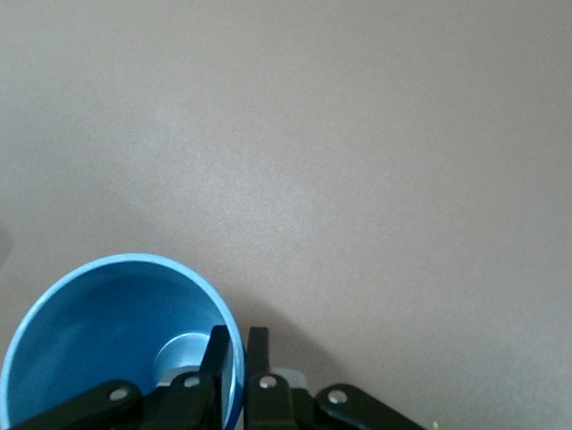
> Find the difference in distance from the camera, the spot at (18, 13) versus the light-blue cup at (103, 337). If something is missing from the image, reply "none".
10.6cm
